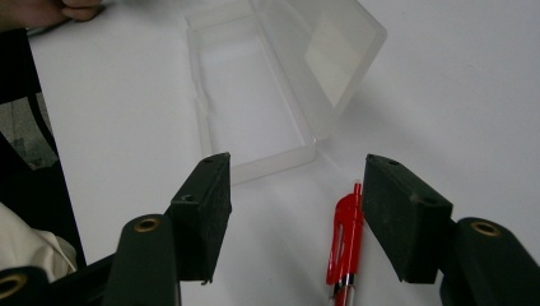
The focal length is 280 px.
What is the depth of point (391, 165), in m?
0.092
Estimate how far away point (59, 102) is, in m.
0.266
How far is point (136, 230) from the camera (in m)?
0.067
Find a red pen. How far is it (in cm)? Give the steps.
Pixel: (341, 270)
Opposite edges: (333, 242), (360, 245)
Size in the image = sqrt((360 - 333)^2 + (245 - 242)^2) = 27 px
Actual size ≈ 1.4 cm
Distance from the camera = focal length * actual size / size in the image = 280 * 1.4 / 27 = 14.5 cm
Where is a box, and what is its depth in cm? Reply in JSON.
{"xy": [284, 52], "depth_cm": 24.7}
